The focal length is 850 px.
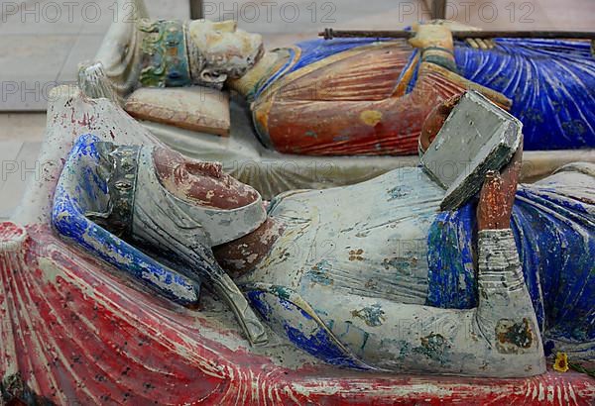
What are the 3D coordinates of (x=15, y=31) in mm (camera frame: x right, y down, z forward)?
(-2002, -1221, 6016)

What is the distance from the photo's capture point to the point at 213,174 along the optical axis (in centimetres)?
241

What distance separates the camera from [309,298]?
2.31 meters

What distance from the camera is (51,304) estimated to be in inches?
84.7

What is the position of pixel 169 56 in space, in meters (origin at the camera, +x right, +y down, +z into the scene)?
(-0.55, -0.62, 3.62)

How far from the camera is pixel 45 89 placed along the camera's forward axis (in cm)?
529

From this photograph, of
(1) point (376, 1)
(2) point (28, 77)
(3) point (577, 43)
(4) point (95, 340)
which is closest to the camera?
(4) point (95, 340)

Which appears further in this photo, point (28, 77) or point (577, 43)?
point (28, 77)

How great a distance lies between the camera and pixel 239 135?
369 cm

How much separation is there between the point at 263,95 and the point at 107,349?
172cm

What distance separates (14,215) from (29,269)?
0.77 feet

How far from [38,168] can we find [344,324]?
39.4 inches

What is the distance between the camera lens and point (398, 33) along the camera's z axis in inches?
150

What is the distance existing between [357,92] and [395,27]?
256 cm

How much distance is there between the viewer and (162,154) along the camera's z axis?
2340 mm

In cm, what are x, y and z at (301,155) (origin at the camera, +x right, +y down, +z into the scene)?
(2, -20, 365)

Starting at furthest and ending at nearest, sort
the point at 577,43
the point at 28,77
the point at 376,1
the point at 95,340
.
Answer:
the point at 376,1, the point at 28,77, the point at 577,43, the point at 95,340

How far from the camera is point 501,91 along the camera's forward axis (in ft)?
11.8

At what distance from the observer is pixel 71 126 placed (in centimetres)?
264

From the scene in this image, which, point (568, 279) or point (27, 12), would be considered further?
point (27, 12)

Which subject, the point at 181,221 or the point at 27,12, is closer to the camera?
the point at 181,221

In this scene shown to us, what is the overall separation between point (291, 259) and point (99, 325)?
56 centimetres

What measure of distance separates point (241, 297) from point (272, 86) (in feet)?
4.78
